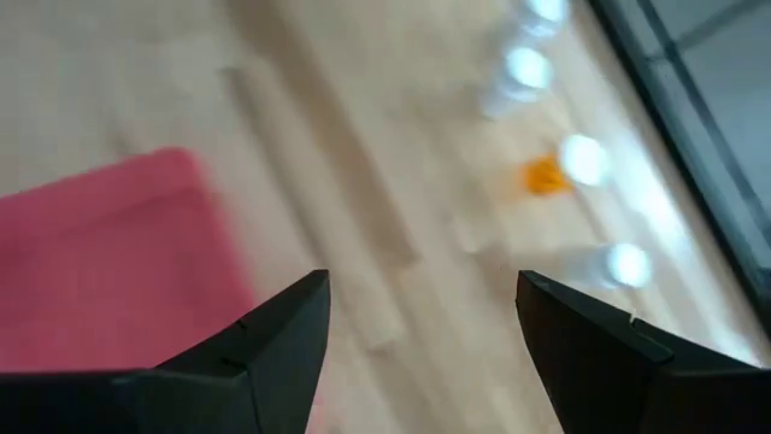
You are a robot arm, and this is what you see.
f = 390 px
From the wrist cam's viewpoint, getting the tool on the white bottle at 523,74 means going up.
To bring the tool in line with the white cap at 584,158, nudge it right.
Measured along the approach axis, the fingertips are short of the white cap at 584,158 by 24.9 cm.
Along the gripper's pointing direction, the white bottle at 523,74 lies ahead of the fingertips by 26.6 cm.
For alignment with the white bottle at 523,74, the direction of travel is right.
